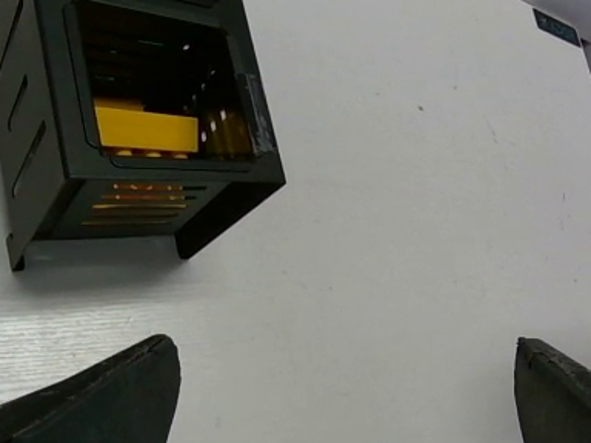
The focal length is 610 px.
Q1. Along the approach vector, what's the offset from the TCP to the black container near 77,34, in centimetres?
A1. 16.6 centimetres

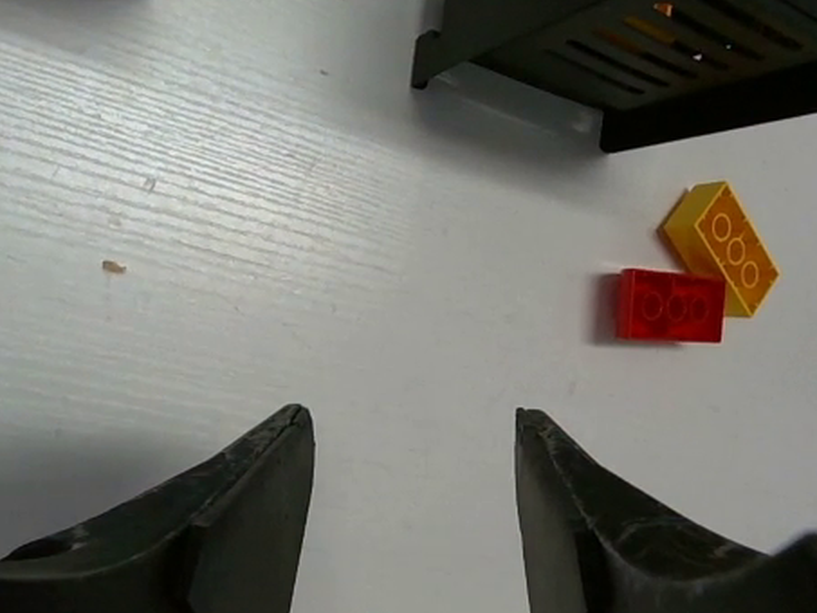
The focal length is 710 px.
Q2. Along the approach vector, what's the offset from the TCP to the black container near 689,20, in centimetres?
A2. 12.8 centimetres

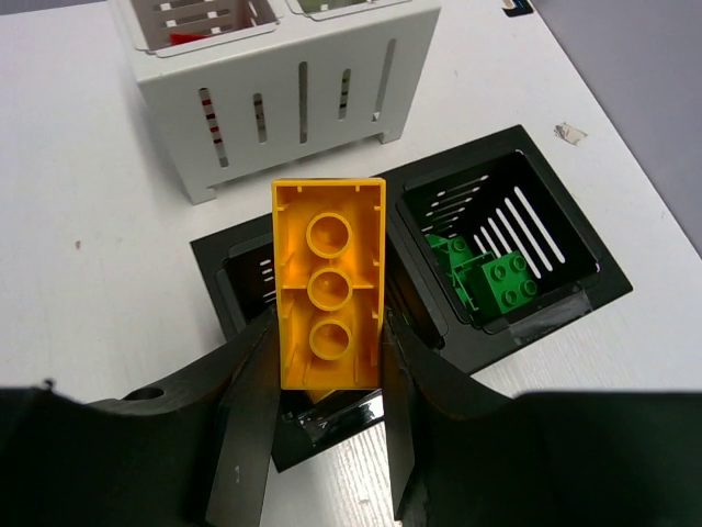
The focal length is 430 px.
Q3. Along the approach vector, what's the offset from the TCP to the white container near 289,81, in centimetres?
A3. 18.1 centimetres

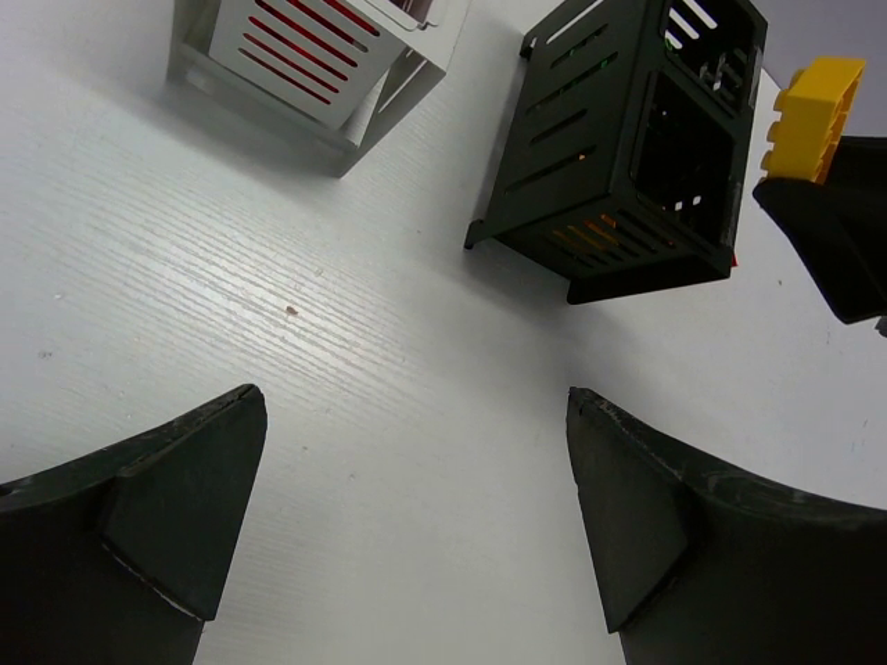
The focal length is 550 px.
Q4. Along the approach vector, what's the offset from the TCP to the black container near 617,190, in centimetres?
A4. 14.7 centimetres

